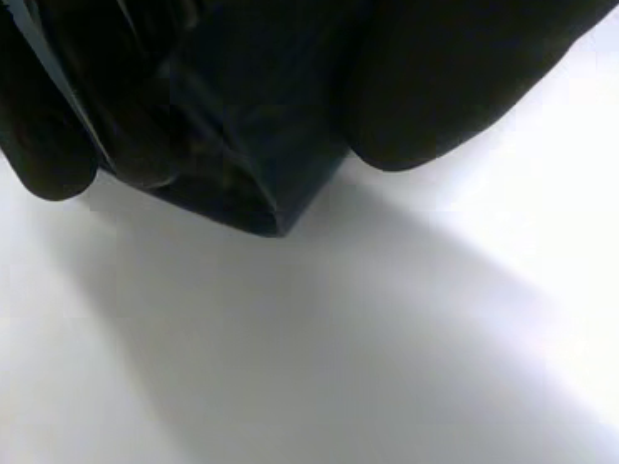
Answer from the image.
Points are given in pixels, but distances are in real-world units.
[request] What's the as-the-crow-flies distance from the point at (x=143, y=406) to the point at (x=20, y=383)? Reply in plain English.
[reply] About 1.6 inches.
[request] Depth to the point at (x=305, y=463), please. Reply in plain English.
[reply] Roughly 6.2 inches from the viewpoint.
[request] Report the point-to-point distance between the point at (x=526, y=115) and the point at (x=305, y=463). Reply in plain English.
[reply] About 4.4 inches.
